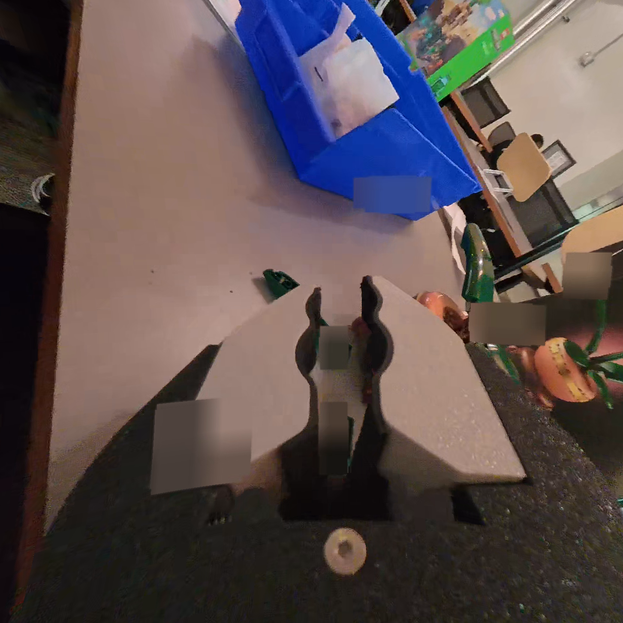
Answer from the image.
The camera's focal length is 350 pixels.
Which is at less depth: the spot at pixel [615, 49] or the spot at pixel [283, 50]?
spot at pixel [283, 50]
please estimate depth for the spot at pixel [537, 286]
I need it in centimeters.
188.5
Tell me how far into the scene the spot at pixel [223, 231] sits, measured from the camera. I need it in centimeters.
22.4
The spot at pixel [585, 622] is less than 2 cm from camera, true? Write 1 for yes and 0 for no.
0
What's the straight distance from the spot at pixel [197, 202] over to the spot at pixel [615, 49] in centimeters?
618.4
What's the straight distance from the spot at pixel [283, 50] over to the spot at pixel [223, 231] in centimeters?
18.4
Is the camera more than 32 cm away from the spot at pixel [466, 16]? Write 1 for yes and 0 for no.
1
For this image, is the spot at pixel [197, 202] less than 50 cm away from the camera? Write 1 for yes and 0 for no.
1
